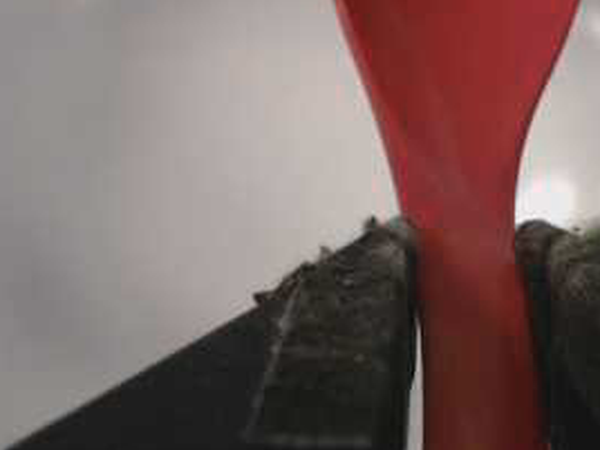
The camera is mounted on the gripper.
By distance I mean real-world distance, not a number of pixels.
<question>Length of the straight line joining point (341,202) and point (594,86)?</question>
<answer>51 millimeters</answer>
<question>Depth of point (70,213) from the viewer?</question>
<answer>256 millimeters</answer>
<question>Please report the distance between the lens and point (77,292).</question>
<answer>253 millimeters</answer>
